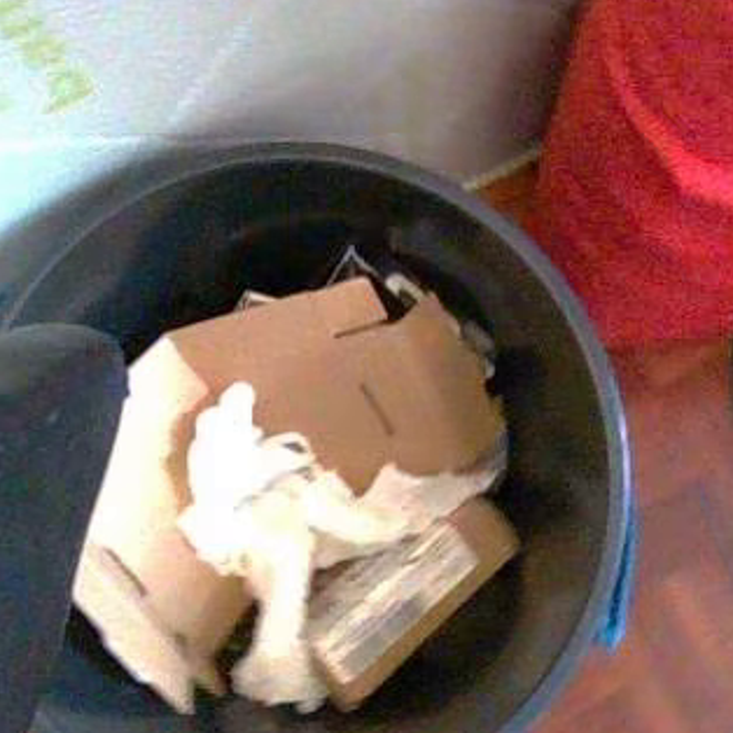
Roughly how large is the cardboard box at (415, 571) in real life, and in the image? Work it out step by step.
Actual size ≈ 12.7 cm
Edges: (320, 666), (486, 503)
Apparent size = √((486 - 320)² + (666 - 503)²) = 233 px
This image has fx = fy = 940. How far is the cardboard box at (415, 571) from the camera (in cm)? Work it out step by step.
Depth = focal length × actual size / apparent size = 940 × 12.7 / 233 = 51.2 cm
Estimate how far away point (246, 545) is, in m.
0.532
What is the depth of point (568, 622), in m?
0.403
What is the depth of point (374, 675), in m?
0.503
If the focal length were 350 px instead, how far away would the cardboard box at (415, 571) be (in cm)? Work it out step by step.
Depth = focal length × actual size / apparent size = 350 × 12.7 / 233 = 19.1 cm
